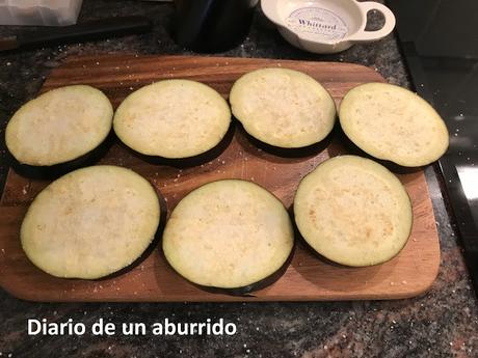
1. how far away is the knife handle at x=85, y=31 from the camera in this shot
Roughly 65.5 centimetres.
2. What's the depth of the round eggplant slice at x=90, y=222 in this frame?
I'd say 53.0 centimetres.
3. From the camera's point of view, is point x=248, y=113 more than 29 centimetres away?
Yes.
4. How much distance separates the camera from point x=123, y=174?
It's 55.0 centimetres away.
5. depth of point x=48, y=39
Roughly 64.5 centimetres from the viewpoint.
